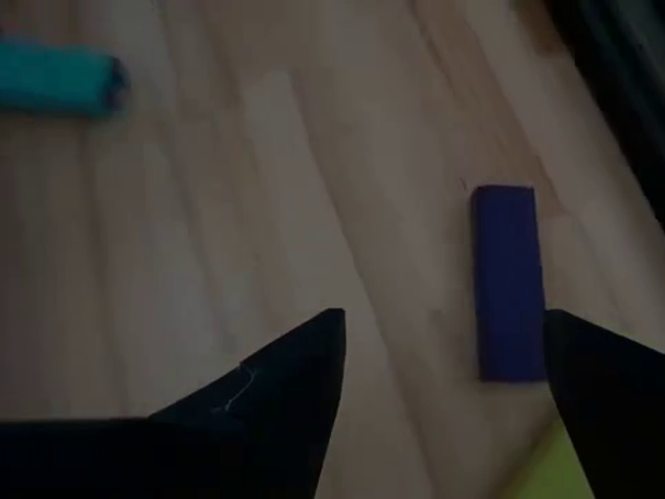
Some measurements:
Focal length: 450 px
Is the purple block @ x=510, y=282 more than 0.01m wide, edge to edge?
Yes

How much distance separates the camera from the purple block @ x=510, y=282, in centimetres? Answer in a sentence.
From the viewpoint of this photo, the purple block @ x=510, y=282 is 16.6cm away.

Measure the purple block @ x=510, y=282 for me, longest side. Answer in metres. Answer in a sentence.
The span of the purple block @ x=510, y=282 along its longest direction is 0.076m.

